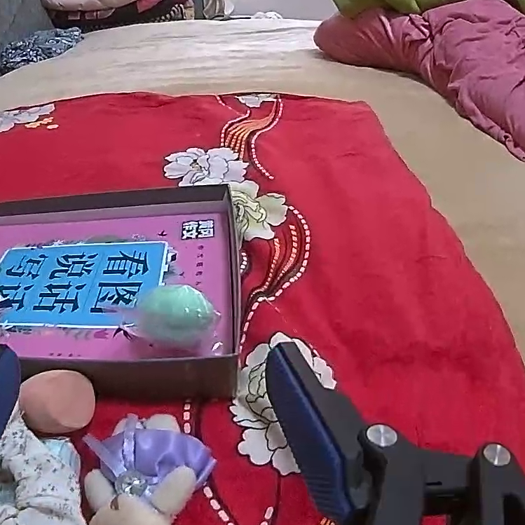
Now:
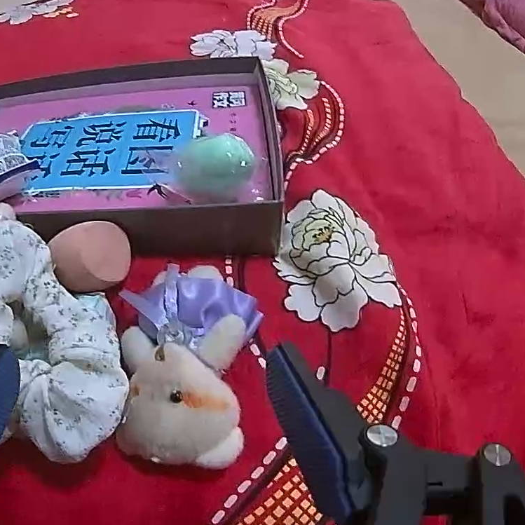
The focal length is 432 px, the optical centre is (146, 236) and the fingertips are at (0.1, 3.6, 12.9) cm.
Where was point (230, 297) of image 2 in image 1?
[184, 448]
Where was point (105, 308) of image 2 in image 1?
[69, 453]
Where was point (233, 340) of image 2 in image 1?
[183, 491]
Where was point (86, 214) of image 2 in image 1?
[54, 362]
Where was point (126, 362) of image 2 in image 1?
[88, 504]
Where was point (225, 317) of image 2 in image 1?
[177, 469]
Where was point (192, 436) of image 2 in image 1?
out of view
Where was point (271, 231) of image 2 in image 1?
[228, 380]
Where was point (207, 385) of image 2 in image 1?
out of view
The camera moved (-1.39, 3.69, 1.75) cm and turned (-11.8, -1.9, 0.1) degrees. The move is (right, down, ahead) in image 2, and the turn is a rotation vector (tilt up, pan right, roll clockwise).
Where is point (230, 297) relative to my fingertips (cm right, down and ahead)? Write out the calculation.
In image 1: (184, 448)
Lens distortion: too large to triangulate
Depth by eye ≈ 20.9 cm
Right of the camera = (x - centre x) × depth / focal length = (230 - 146) × 20.9 / 432 = 4.1 cm
Down from the camera = (y - centre y) × depth / focal length = (297 - 236) × 20.9 / 432 = 3.0 cm
Offset = (right, down, depth) - fingertips = (4.1, 3.0, 20.9) - (0.1, 3.6, 12.9) = (4.0, -0.6, 8.0) cm
Between the fingers? no
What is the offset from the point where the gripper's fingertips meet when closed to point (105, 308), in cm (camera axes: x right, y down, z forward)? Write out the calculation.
In image 1: (69, 453)
Lens distortion: too large to triangulate
Depth by eye ≈ 22.3 cm
Right of the camera = (x - centre x) × depth / focal length = (105 - 146) × 22.3 / 432 = -2.1 cm
Down from the camera = (y - centre y) × depth / focal length = (308 - 236) × 22.3 / 432 = 3.7 cm
Offset = (right, down, depth) - fingertips = (-2.1, 3.7, 22.3) - (0.1, 3.6, 12.9) = (-2.2, 0.1, 9.4) cm
Between the fingers? no
